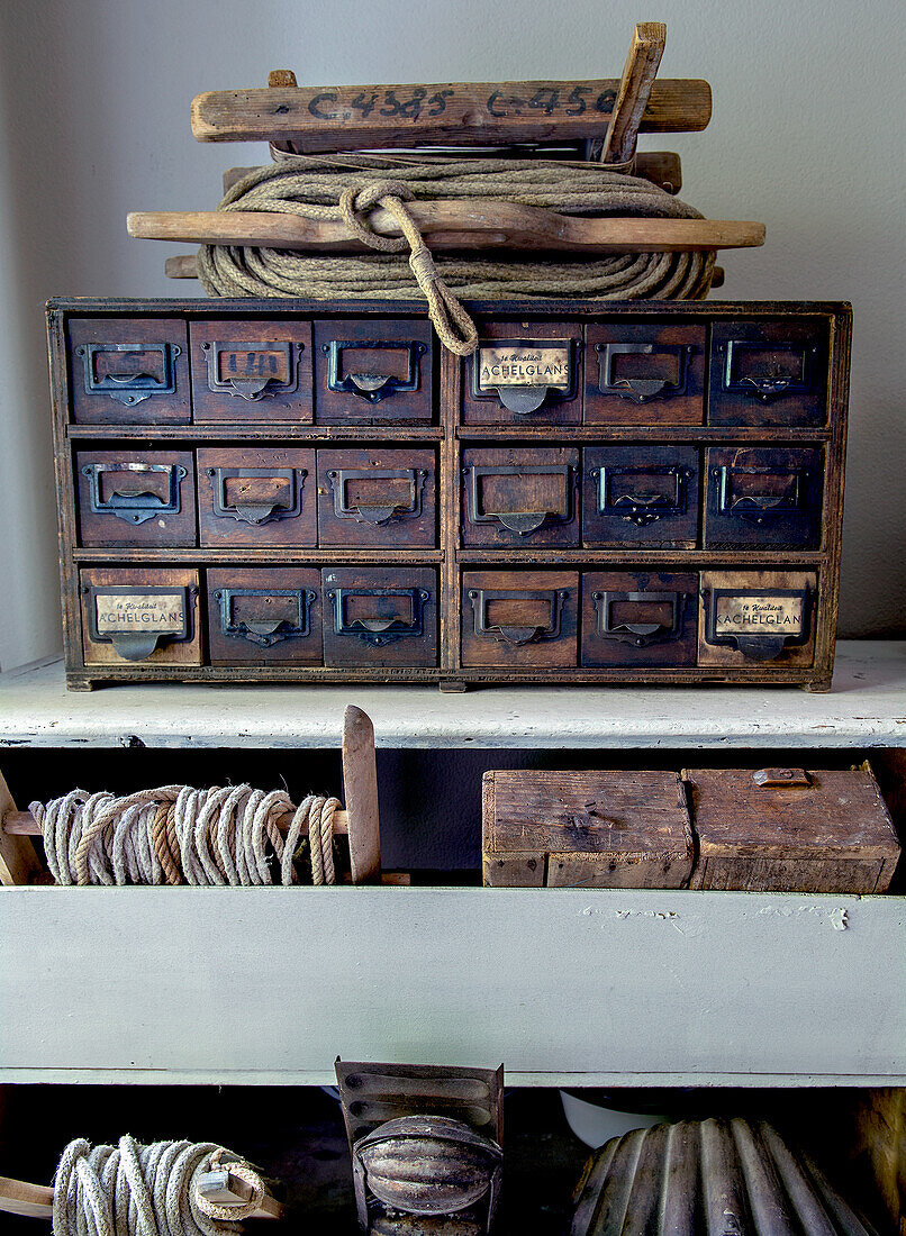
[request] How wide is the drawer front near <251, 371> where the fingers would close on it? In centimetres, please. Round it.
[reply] It's about 10 cm across.
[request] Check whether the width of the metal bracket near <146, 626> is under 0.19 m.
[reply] yep
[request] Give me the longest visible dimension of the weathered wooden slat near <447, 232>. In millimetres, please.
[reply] Approximately 521 mm.
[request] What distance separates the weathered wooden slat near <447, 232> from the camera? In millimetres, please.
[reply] Maybe 826 mm.
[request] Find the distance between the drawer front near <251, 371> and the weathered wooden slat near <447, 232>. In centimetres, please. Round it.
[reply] Roughly 20 cm.
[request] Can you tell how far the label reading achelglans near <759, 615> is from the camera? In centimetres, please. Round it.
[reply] Roughly 87 cm from the viewpoint.
